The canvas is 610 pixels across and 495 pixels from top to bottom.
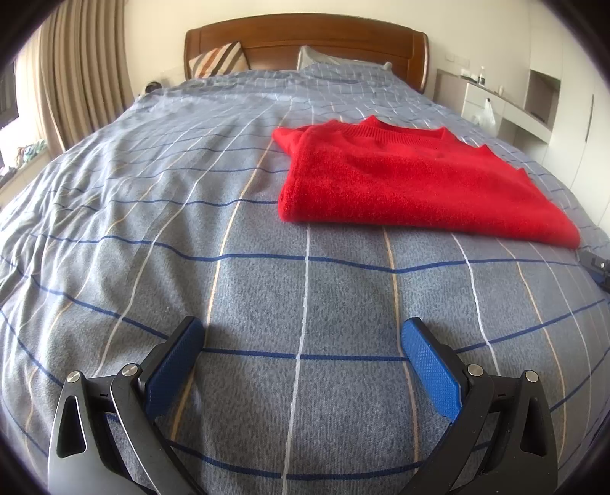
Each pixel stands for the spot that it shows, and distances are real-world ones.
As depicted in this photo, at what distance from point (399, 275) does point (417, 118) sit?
1.641 feet

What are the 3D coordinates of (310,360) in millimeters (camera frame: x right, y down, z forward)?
(3, 41, 82)

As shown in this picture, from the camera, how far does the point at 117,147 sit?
0.28m

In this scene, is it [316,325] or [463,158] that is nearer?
[316,325]

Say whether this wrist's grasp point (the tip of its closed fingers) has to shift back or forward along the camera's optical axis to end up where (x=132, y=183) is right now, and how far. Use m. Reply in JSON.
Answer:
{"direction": "forward", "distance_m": 0.060}

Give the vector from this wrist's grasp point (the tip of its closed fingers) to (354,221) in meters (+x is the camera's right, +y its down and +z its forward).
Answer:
(0.032, -0.054, 0.008)

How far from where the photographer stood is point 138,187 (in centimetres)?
18.1

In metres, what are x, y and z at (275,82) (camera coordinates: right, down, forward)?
(-0.121, -0.785, 0.870)

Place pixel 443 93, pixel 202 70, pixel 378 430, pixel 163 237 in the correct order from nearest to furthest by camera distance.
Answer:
1. pixel 378 430
2. pixel 163 237
3. pixel 202 70
4. pixel 443 93

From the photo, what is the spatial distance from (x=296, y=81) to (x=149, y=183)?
1027 millimetres

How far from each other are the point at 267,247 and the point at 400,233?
8.1 cm

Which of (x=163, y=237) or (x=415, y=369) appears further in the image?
(x=163, y=237)

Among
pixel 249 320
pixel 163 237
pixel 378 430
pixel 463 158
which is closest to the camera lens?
pixel 378 430

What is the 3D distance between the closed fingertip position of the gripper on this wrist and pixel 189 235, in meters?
0.08

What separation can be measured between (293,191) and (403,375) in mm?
112

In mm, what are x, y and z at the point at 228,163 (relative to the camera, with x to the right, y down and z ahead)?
(-71, -88, 211)

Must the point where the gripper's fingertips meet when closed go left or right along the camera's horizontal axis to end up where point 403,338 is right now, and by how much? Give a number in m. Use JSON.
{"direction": "right", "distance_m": 0.044}

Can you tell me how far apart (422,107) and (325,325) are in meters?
0.92

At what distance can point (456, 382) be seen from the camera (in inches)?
2.13

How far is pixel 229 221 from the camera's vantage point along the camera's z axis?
142mm

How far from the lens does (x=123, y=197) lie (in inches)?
6.73

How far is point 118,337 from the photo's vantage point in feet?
0.26

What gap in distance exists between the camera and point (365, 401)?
7.1 centimetres

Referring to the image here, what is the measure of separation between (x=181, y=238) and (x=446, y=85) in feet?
6.73

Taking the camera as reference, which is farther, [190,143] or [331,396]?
[190,143]

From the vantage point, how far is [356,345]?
0.288ft

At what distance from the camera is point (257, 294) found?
0.336 ft
